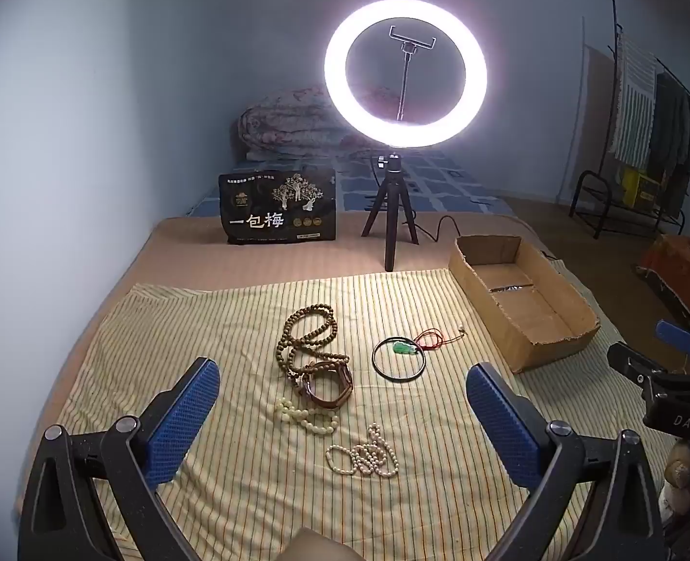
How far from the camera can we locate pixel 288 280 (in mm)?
511

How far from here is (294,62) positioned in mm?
1179

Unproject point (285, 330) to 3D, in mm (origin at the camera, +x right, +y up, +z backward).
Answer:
(-82, -69, -403)

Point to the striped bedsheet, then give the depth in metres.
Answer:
(252,514), 0.214 metres

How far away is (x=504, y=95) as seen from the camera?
142.6cm

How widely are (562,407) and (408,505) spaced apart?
24.1 centimetres

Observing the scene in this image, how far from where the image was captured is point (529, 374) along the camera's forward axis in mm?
343

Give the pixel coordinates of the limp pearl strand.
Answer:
[366,456]

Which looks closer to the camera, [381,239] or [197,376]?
[197,376]

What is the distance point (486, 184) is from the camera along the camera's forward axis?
181.5cm

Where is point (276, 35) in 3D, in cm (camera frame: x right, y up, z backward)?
(-32.9, 120.7, -107.4)

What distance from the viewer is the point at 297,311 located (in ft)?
1.445

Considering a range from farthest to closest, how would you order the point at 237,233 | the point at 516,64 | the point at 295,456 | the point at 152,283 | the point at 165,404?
1. the point at 516,64
2. the point at 237,233
3. the point at 152,283
4. the point at 295,456
5. the point at 165,404

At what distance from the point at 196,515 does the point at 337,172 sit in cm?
106.3

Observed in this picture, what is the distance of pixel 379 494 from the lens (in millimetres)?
238

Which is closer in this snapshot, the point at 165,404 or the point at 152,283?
the point at 165,404

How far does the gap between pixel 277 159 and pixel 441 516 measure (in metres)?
1.296

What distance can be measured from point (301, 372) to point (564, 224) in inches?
78.63

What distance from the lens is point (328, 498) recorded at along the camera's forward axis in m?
0.235
